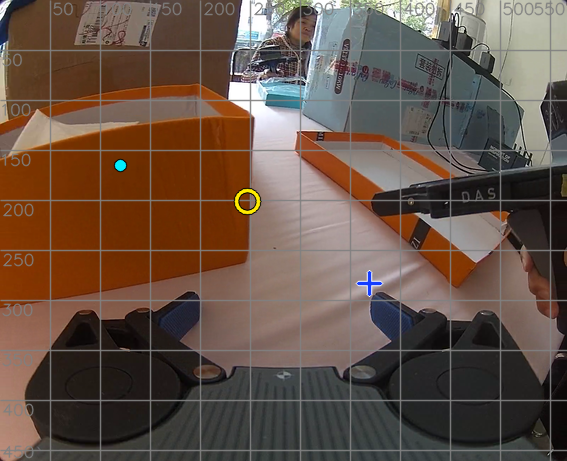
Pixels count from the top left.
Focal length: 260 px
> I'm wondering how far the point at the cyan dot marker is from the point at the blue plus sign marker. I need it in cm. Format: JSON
{"result_cm": 18.9}
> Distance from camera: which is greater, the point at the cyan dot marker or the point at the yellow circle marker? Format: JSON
{"result": "point at the yellow circle marker"}
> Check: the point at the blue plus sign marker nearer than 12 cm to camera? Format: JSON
{"result": false}
